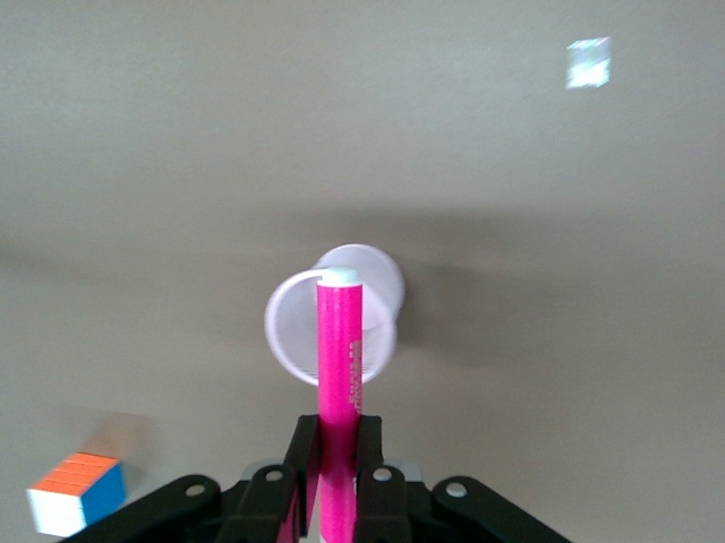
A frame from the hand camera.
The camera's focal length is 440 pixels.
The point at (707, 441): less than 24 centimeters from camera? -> No.
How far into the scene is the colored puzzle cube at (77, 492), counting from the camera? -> 47.2 centimeters.
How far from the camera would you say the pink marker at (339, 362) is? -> 14.4 centimeters.
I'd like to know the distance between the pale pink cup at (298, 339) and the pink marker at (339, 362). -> 20.0 centimeters.
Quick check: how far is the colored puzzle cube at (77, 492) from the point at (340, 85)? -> 50.1 centimeters.
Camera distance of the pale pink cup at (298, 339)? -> 33.8 centimeters.
